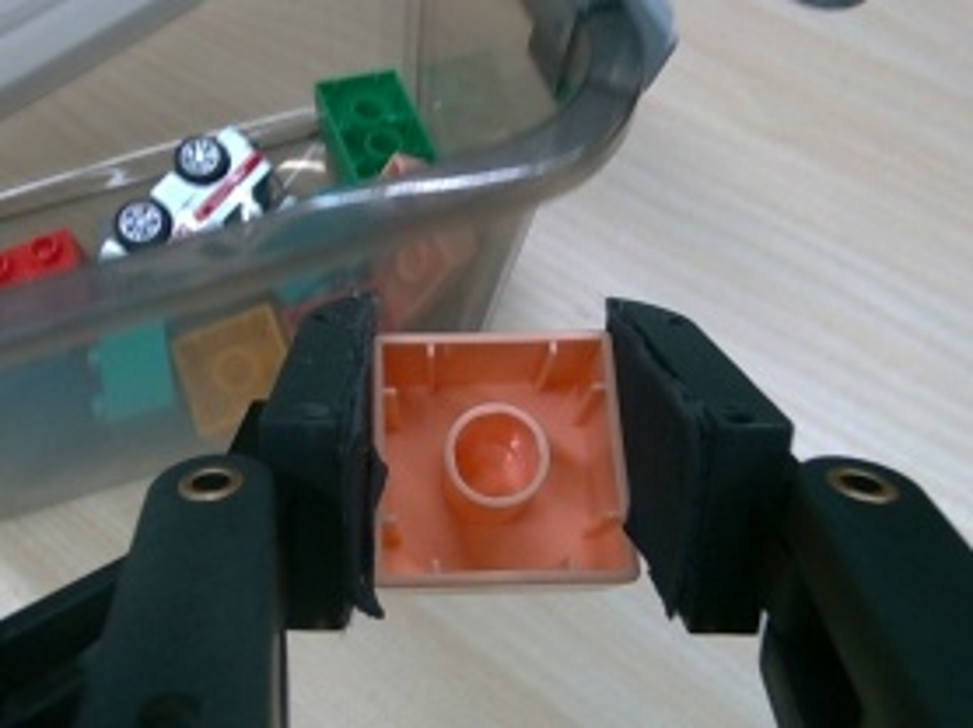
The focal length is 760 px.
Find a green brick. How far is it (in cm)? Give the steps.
Location: (372, 113)
Edges: (322, 138), (415, 107)
Size in the image = sqrt((415 - 322)^2 + (138 - 107)^2) = 98 px
Physical size: about 3.5 cm
Distance = focal length * physical size / size in the image = 760 * 3.5 / 98 = 27.1 cm
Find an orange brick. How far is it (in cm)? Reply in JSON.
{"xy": [498, 456], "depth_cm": 9.4}
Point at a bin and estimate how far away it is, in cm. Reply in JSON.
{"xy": [211, 351], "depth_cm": 16.8}
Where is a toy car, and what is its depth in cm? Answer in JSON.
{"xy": [190, 190], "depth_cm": 23.3}
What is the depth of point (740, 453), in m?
0.071
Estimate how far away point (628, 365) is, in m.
0.090
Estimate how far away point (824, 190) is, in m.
0.288
